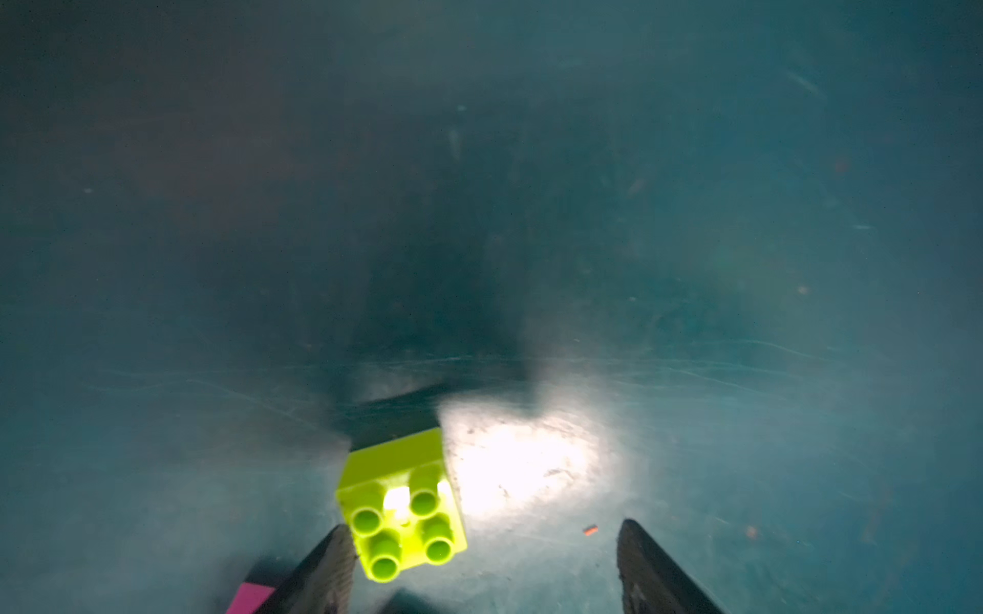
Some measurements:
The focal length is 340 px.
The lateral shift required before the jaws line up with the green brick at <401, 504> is 26 mm left.
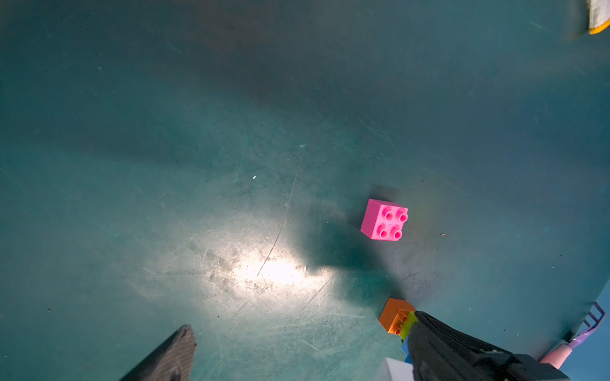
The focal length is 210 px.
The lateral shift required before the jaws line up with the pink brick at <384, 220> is 75 mm right.
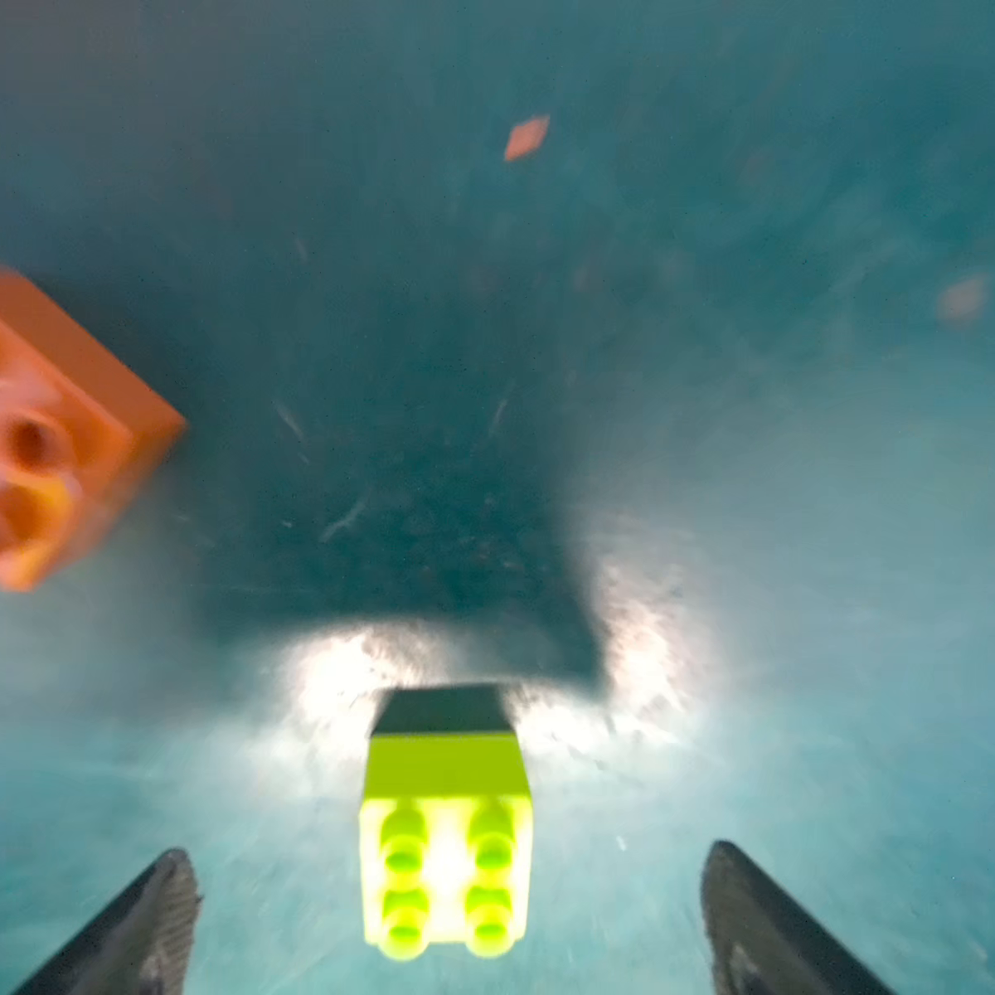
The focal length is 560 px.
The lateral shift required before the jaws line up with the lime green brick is 2 mm left.
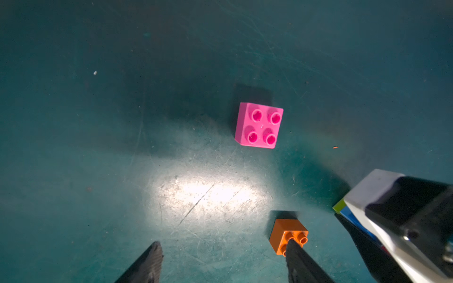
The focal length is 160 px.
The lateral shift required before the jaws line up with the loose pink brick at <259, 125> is 28 mm right.
